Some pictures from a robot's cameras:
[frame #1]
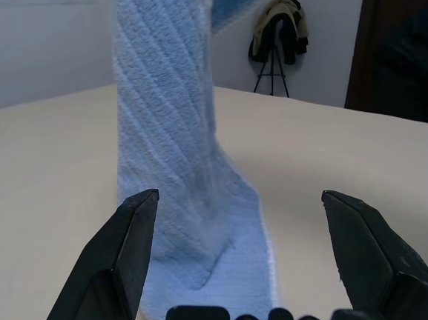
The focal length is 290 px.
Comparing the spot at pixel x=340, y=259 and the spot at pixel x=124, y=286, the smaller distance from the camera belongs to the spot at pixel x=124, y=286.
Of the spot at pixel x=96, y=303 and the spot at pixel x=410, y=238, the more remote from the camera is the spot at pixel x=410, y=238.
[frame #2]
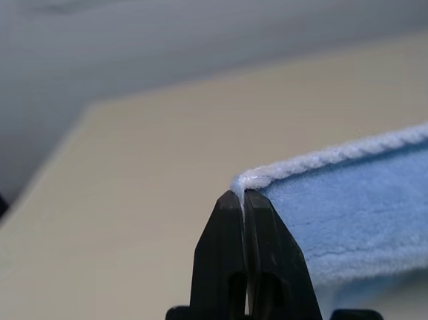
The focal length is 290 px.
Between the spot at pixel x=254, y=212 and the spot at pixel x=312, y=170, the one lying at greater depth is the spot at pixel x=312, y=170.
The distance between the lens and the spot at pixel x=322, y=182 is fifteen centimetres.
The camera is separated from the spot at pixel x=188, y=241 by twenty-six centimetres.
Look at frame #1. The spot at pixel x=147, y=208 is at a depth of eleven centimetres.
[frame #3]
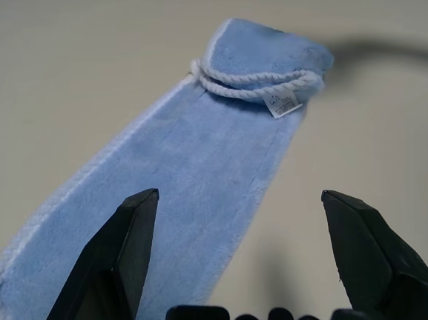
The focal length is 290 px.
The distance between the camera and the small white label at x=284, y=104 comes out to twenty-three centimetres.
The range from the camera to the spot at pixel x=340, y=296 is fourteen centimetres.
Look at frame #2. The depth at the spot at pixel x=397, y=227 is fourteen centimetres.
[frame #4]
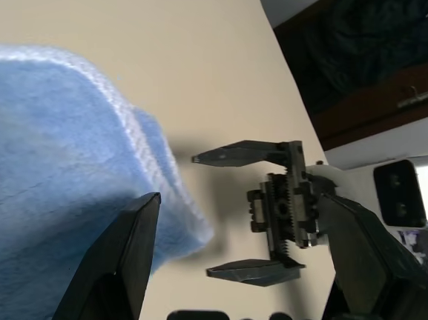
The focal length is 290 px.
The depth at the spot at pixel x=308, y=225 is twenty-one centimetres.
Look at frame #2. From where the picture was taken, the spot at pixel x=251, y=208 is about ten centimetres away.
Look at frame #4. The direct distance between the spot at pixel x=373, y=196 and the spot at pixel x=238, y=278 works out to eleven centimetres.
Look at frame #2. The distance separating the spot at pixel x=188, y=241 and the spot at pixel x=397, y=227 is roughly seventeen centimetres.
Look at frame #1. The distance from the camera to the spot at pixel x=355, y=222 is nine centimetres.
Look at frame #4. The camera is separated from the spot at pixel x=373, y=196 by twenty centimetres.
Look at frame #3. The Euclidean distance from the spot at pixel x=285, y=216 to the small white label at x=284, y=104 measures nine centimetres.
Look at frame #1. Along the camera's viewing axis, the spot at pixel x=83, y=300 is seven centimetres out.
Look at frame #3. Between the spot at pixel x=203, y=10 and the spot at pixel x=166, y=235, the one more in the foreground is the spot at pixel x=166, y=235.
